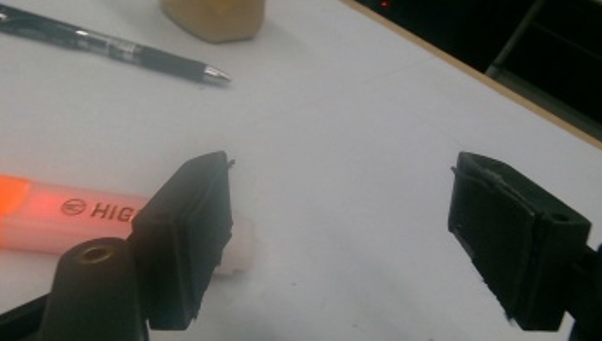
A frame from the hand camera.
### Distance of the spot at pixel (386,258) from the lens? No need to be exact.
around 169 mm

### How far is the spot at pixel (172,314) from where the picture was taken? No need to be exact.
around 72 mm

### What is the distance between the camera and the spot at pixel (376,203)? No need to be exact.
around 196 mm

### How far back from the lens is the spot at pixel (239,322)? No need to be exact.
around 129 mm

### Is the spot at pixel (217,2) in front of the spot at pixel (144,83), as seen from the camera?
no

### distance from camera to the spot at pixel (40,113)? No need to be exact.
around 176 mm

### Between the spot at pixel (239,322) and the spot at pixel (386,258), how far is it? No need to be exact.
around 73 mm

